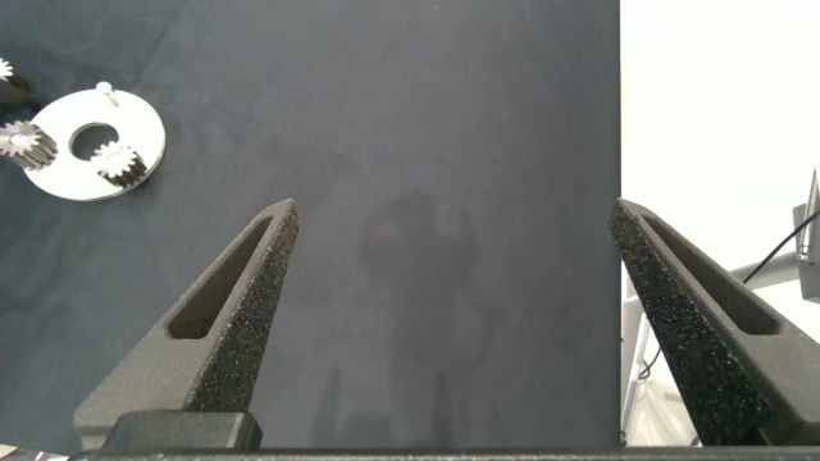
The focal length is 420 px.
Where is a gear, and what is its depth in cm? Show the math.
Pixel: (27, 145)
Edges: (28, 122), (28, 168)
Span in pixels = 168 - 122 = 46 px
Physical span ~ 4.7 cm
Depth = focal length * physical span / span in pixels = 420 * 4.7 / 46 = 42.9 cm
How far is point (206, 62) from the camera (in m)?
0.522
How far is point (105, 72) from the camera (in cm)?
49.9
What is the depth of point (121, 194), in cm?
44.8
